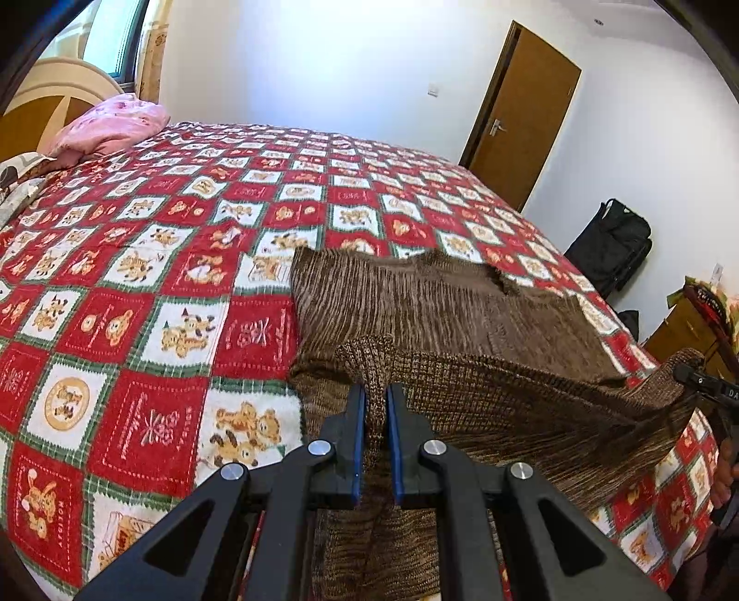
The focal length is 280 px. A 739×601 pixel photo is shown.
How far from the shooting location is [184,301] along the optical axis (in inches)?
9.50

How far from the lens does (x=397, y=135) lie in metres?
1.98

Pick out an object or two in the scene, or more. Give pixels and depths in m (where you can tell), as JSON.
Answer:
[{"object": "red checked bedspread", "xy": [138, 277], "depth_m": 0.240}, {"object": "pink pillow", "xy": [108, 125]}, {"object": "brown knitted sweater", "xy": [439, 300], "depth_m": 0.323}]

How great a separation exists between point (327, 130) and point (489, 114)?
139.5 centimetres

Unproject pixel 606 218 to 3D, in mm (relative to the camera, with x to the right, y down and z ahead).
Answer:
(1824, -763, 1546)

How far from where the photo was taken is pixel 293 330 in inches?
9.77

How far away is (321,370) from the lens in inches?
8.36

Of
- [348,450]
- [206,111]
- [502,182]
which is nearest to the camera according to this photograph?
[348,450]

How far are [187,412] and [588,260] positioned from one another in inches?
94.15

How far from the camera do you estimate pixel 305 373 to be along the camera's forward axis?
0.683 ft

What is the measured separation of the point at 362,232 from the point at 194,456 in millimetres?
361

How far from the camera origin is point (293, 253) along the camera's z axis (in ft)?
1.11

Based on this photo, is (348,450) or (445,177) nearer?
(348,450)

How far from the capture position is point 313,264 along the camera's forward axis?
1.012 feet

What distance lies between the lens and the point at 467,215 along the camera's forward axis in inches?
25.13

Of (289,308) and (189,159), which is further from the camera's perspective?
(189,159)

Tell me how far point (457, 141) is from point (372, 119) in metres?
0.78

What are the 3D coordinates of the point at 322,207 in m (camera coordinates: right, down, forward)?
(-0.085, -0.185, 0.448)
